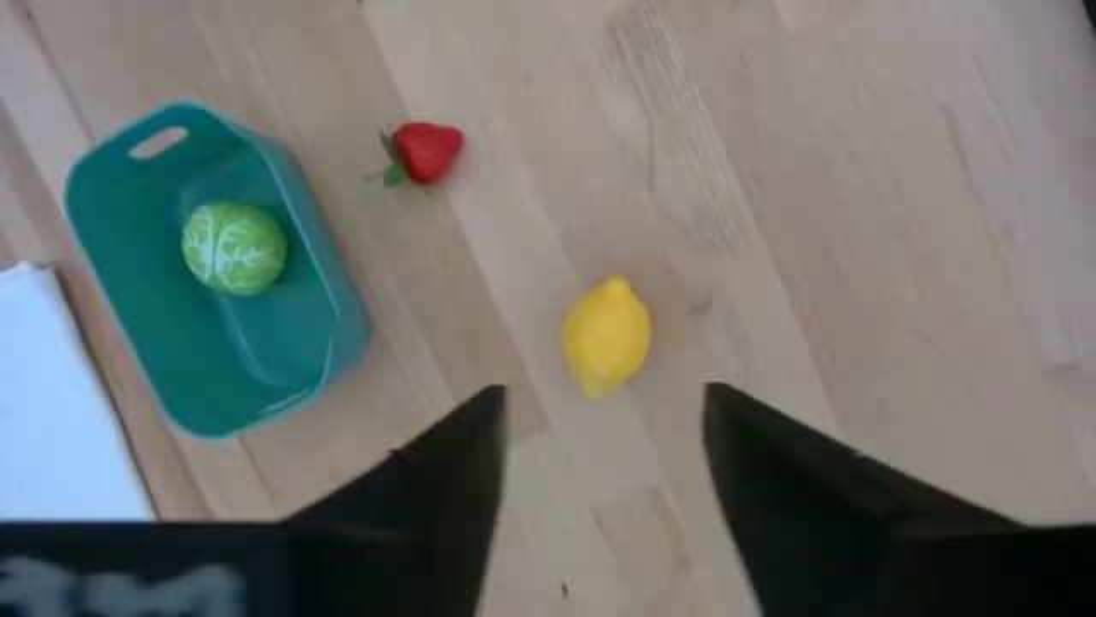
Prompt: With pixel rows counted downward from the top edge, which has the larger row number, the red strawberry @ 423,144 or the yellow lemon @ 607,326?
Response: the yellow lemon

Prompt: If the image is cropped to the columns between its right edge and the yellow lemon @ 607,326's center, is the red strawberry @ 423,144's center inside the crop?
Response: no

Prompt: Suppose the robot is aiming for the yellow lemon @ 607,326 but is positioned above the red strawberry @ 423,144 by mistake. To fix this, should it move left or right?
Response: right

